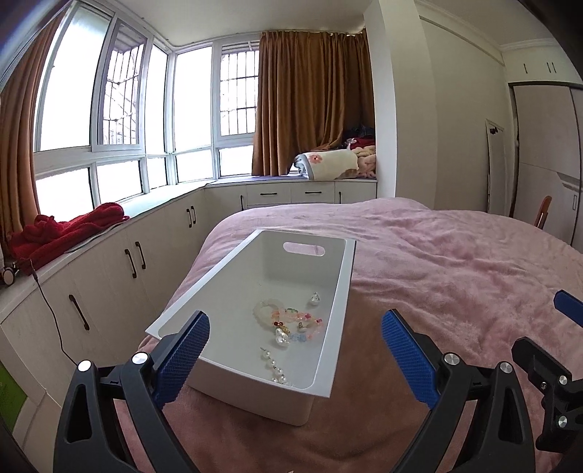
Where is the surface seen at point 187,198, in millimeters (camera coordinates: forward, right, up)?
(1356, -714, 357)

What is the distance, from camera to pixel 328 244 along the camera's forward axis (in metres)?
0.395

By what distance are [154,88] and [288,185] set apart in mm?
1861

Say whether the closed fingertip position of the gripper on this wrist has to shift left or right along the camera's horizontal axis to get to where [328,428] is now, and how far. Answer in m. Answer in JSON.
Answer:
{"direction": "right", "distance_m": 0.037}

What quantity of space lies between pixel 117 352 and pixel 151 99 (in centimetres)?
228.8

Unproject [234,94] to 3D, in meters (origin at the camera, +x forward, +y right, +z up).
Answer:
(2.048, -0.687, 1.806)

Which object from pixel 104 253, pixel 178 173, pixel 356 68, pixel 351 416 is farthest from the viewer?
pixel 178 173

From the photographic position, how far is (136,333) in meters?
0.718

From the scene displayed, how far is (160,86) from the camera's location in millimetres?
1637

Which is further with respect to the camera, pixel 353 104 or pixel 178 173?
pixel 178 173

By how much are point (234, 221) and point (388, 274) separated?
538 millimetres

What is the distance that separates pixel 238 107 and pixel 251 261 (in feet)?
8.086

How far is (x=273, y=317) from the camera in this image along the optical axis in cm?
34.6

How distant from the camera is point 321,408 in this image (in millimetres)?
203

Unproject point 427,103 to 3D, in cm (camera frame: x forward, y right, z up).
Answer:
(117.1, 99.9, 110.5)

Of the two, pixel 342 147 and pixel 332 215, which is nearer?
pixel 332 215

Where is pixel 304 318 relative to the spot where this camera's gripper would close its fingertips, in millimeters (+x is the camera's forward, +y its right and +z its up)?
(214, 17, -72)

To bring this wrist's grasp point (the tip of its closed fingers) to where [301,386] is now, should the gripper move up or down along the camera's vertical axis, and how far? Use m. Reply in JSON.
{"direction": "down", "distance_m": 0.128}

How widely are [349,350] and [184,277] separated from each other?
4.111ft

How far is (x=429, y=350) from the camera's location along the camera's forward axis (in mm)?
72

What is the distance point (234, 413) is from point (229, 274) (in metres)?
0.192

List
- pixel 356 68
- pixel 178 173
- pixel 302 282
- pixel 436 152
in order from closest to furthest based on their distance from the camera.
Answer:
pixel 302 282
pixel 436 152
pixel 356 68
pixel 178 173

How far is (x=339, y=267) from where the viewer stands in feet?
1.319

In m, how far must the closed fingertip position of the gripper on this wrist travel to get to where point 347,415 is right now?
0.167

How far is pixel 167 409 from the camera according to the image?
0.178 meters

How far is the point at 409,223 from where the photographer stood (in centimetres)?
66.1
